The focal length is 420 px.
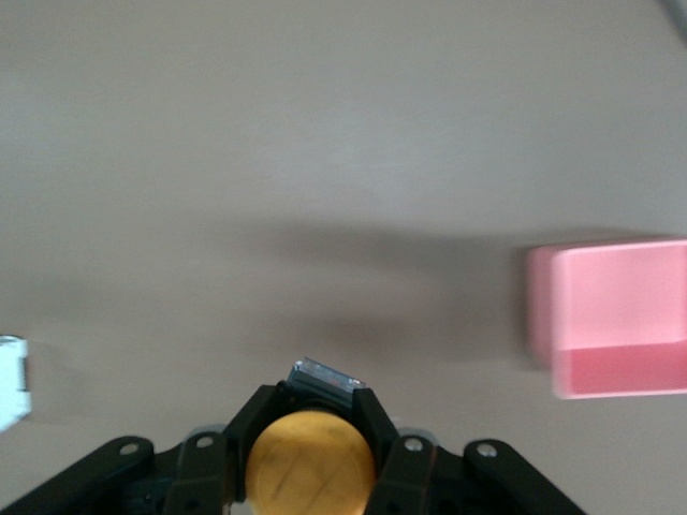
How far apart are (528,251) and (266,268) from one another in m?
0.224

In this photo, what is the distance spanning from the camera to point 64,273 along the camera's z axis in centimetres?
37.4

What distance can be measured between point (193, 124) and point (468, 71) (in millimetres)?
230

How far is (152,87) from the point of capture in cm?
34.5

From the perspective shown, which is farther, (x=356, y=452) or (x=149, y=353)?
(x=149, y=353)

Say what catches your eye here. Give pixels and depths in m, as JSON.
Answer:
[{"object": "pink bin", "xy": [617, 317], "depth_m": 0.353}]

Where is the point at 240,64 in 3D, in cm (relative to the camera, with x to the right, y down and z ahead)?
(-8.6, -16.0, 33.9)

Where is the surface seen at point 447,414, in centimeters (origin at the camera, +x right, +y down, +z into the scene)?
(9.1, 14.1, 37.5)

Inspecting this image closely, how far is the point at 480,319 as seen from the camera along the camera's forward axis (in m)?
0.361

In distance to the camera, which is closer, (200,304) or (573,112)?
(573,112)

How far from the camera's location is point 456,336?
364mm

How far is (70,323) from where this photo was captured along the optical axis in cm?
38.1

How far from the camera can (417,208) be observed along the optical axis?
349 millimetres

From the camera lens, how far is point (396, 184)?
34.7cm

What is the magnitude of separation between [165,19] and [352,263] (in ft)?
0.829

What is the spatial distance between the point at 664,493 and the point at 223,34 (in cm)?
55.7

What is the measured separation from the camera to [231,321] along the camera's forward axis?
1.222ft

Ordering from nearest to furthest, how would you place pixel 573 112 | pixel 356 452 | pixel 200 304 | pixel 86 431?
pixel 356 452 < pixel 573 112 < pixel 200 304 < pixel 86 431
